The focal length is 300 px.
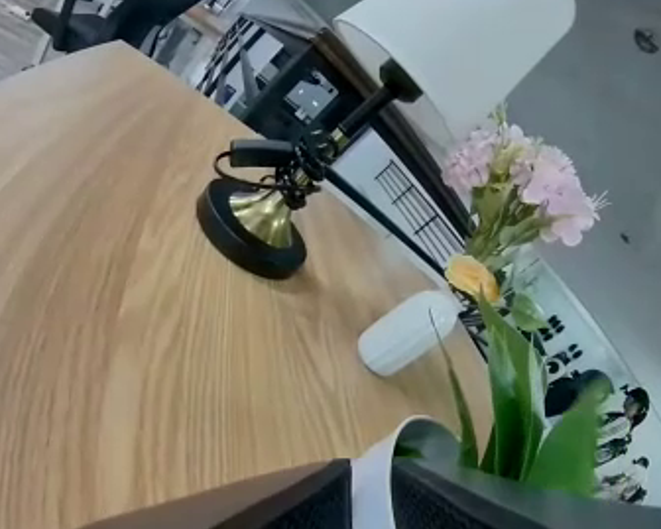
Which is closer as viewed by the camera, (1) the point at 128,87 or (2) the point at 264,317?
(2) the point at 264,317

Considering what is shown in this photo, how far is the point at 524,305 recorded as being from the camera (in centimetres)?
27.2

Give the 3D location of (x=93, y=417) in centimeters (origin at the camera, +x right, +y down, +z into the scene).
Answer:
(-11.4, 6.7, 11.0)

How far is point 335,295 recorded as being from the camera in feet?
1.229

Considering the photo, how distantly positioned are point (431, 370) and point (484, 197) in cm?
32.3

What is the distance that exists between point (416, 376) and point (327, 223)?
1.029ft

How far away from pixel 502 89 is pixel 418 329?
23.7 centimetres

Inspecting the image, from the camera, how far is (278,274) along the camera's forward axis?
299mm

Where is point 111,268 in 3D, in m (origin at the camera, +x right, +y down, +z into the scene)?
(-0.142, -0.002, 0.175)

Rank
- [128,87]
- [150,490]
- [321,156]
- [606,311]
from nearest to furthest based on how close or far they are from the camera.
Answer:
1. [150,490]
2. [321,156]
3. [128,87]
4. [606,311]

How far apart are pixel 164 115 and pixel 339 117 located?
0.427 meters

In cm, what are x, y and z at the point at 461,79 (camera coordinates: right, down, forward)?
(9.1, -13.9, 19.4)

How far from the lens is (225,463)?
139mm

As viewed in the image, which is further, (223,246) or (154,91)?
(154,91)

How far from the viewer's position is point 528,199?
206mm

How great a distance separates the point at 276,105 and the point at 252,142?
0.452 metres

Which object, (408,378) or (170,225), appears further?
(408,378)

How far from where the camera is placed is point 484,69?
0.198 meters

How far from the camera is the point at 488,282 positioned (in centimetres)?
25.9

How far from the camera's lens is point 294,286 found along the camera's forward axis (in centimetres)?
31.9

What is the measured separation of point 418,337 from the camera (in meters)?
0.292

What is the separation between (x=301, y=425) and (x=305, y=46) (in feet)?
2.263

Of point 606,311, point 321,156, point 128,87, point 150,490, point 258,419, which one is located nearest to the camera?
point 150,490
